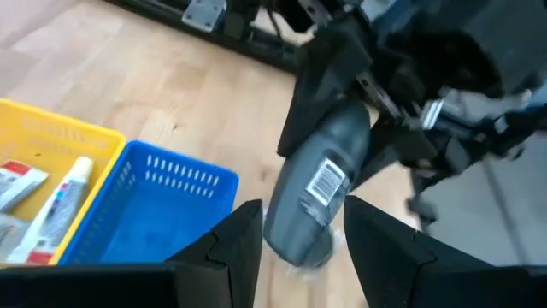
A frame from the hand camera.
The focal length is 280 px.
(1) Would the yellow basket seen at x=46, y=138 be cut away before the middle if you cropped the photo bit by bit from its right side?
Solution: no
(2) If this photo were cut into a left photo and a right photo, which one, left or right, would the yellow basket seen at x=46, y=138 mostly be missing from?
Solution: right
